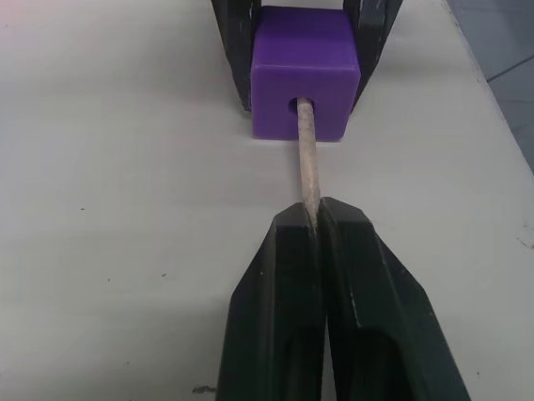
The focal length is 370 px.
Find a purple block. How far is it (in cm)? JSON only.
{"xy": [305, 50], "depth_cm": 10.2}
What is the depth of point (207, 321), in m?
0.09
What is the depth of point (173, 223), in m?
0.10
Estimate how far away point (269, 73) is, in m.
0.10
